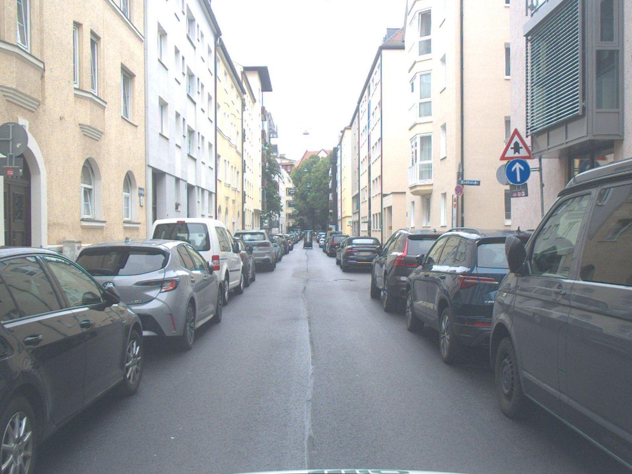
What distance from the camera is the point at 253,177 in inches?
2798

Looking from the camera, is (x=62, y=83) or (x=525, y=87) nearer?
(x=62, y=83)

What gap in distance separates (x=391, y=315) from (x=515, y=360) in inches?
271

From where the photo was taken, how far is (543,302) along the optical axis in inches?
191

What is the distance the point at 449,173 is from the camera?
2617 centimetres

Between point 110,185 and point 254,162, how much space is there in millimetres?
52606

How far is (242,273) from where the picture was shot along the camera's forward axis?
16.2 m

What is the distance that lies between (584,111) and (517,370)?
767cm

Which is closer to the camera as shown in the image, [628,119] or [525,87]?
[628,119]

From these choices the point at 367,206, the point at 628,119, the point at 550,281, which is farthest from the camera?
the point at 367,206

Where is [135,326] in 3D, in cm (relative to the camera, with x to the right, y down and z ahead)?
(-182, 86, 647)

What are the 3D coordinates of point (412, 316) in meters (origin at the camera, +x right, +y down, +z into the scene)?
(1.59, 1.25, 10.47)

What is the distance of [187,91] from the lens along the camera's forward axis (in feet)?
101

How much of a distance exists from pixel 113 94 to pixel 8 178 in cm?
708

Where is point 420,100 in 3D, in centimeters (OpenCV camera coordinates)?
(491, -611, 2986)

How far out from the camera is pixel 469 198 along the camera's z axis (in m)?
25.1

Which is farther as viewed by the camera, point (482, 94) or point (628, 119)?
point (482, 94)

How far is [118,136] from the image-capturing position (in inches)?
780

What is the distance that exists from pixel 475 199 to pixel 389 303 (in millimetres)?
13567

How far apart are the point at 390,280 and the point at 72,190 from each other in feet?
27.7

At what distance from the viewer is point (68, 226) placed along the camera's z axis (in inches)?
613

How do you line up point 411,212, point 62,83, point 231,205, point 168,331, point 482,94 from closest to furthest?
point 168,331, point 62,83, point 482,94, point 411,212, point 231,205

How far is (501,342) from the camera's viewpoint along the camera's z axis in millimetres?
6072
